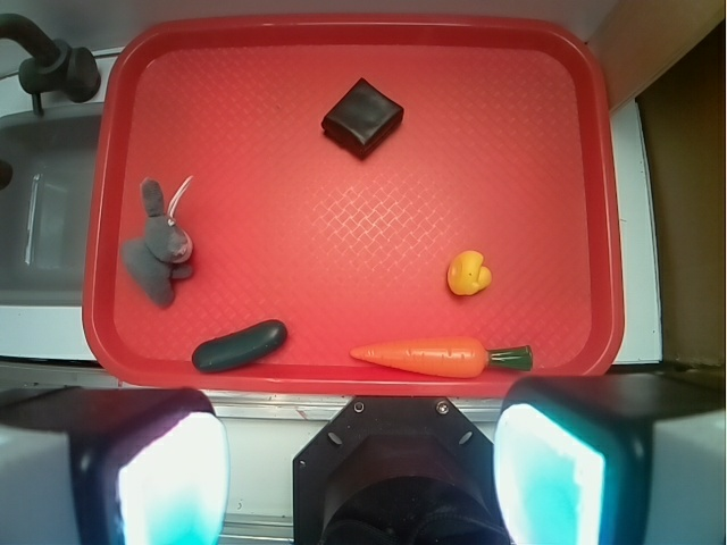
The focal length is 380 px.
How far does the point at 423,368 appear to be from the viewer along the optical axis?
0.903 ft

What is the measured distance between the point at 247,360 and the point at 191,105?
0.715 feet

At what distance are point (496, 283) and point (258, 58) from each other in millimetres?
273

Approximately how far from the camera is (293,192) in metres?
0.30

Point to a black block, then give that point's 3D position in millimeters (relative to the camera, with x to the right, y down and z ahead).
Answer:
(362, 116), at (14, -125, 288)

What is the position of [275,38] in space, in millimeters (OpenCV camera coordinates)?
(-60, -205, 310)

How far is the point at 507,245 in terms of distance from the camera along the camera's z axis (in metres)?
0.30

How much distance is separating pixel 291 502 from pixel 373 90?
328mm

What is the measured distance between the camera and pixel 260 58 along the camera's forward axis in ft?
1.02

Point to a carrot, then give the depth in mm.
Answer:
(436, 357), 272 mm

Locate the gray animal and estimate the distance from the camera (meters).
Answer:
(159,250), 0.271 meters

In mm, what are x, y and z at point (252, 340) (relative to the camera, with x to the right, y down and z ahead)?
(-68, 46, 275)

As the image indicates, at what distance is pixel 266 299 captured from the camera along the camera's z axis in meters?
0.30

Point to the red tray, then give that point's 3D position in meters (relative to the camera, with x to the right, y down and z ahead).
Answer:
(341, 374), at (-0.003, 0.072, 0.282)

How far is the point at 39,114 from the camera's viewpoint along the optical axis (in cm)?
31.5

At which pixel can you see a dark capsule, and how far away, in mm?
(237,345), 275 mm

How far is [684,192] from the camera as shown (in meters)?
0.27

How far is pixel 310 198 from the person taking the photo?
0.30 m

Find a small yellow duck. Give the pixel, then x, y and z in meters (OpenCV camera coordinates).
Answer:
(468, 274), at (0.092, -0.003, 0.280)
